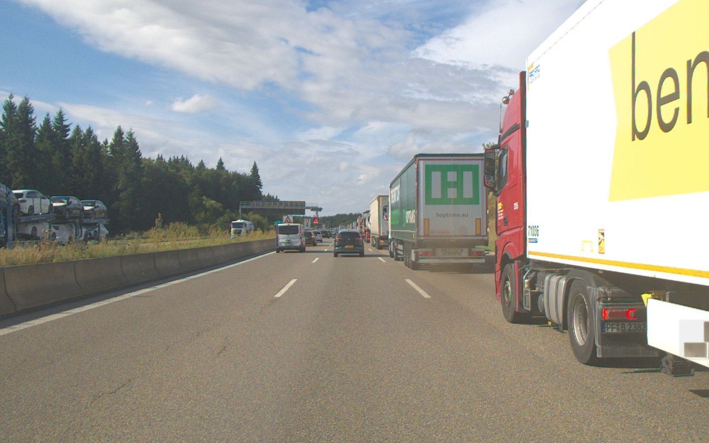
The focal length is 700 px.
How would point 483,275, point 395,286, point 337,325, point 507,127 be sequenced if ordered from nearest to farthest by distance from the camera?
point 337,325
point 507,127
point 395,286
point 483,275

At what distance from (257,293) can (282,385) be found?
10.3m

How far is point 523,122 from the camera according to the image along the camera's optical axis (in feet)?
36.0

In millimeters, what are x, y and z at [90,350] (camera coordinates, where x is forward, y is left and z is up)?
(8915, 3358, -1562)

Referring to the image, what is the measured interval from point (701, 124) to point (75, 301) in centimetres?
1412

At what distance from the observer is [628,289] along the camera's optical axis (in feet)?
24.8

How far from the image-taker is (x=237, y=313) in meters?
13.0

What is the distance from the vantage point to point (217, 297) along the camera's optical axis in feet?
53.5

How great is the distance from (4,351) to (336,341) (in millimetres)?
4310

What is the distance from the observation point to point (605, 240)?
7.33 meters

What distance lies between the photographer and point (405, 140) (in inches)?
971

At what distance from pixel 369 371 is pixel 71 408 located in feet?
10.0

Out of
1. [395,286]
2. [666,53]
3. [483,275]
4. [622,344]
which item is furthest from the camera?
[483,275]

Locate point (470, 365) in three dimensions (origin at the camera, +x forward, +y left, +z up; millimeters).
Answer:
(7999, -1329, -1578)

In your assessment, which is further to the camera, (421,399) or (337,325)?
(337,325)

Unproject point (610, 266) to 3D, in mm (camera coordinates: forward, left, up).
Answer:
(7243, -2672, -442)

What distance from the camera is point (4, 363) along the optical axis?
27.2ft

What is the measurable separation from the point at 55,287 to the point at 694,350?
45.4 ft

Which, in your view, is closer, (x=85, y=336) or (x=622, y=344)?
(x=622, y=344)

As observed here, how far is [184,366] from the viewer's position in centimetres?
799

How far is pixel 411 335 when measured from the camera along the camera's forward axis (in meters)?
10.4

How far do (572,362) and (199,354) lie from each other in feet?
14.9

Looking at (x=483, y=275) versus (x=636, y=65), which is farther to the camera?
(x=483, y=275)
